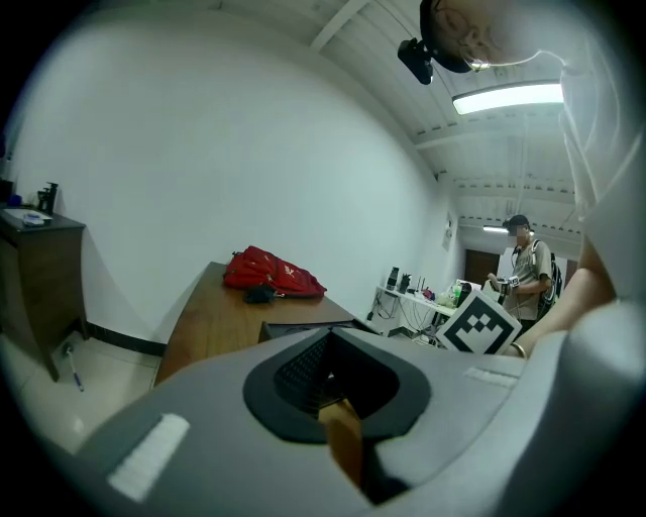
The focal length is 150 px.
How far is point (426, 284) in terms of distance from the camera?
81.33 inches

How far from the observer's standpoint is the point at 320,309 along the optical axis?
60.6cm

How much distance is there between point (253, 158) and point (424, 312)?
9.910 feet

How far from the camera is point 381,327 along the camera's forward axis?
162.2 cm

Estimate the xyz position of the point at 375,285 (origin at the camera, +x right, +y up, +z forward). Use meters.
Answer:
(0.550, -0.299, 1.577)

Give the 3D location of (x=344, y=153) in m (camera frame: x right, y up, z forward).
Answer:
(0.160, 0.837, 1.087)

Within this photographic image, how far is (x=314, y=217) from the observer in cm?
105.1

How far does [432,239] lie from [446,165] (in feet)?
4.36

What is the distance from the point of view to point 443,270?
237.1cm

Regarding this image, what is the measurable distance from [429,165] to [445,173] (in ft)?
1.49

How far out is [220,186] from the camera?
0.70 m

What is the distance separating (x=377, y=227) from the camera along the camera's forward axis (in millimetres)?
1431

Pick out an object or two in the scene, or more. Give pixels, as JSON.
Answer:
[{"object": "person", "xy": [520, 268]}]

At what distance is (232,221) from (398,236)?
1.64 meters

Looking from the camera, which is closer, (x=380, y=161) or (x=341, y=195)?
(x=341, y=195)

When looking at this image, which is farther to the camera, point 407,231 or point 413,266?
point 413,266

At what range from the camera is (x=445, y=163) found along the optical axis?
1879mm

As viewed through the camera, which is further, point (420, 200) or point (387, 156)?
point (420, 200)
